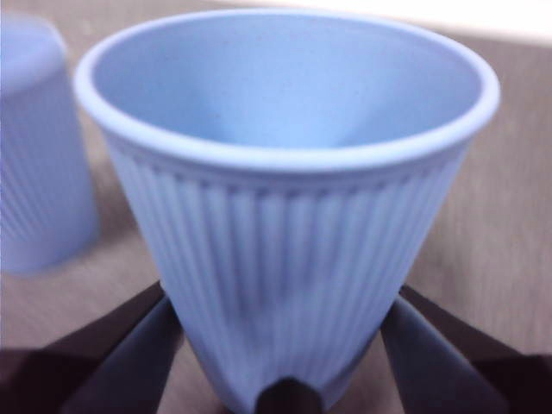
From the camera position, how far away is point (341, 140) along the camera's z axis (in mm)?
110

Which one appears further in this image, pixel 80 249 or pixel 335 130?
pixel 80 249

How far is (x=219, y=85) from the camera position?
0.341 feet

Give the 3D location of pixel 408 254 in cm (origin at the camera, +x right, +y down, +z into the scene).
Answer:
(2.3, 0.9, 7.3)

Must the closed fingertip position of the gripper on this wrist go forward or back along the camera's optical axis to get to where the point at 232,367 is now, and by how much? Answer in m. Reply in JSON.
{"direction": "back", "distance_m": 0.042}

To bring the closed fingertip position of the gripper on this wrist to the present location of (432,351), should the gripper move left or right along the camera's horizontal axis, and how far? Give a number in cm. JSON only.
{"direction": "right", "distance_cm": 3.5}

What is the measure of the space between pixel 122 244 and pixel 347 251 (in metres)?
0.186

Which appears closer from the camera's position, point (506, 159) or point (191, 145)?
point (191, 145)

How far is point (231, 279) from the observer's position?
6.7 centimetres

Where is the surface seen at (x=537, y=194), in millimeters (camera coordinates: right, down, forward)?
(170, -8, 261)

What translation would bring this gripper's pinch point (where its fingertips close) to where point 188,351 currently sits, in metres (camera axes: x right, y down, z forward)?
(-0.042, 0.039, 0.039)

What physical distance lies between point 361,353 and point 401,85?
67mm

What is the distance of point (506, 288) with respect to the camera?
0.665 feet

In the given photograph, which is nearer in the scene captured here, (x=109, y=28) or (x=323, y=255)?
(x=323, y=255)

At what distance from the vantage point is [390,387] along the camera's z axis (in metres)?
0.163

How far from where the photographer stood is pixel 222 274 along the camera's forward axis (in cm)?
6.6

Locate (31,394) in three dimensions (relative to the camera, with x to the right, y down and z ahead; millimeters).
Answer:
(-37, 28, 57)

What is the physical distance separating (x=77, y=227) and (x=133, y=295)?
4.5cm

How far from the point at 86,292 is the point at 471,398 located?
0.177 m

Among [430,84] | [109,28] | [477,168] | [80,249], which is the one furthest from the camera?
[109,28]

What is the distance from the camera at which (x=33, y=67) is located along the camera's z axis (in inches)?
5.65

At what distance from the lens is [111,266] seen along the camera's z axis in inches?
8.12

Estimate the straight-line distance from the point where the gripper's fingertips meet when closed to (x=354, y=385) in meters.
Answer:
0.065

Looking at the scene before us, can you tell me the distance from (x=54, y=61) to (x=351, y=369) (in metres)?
0.156

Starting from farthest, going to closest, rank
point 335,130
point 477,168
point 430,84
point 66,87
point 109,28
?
point 109,28
point 477,168
point 66,87
point 335,130
point 430,84

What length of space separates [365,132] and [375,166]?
5.7cm

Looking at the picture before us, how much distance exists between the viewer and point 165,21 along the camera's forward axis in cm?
8.9
